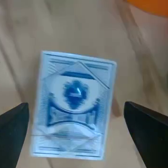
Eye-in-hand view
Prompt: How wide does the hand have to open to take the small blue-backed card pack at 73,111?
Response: 6.4 centimeters.

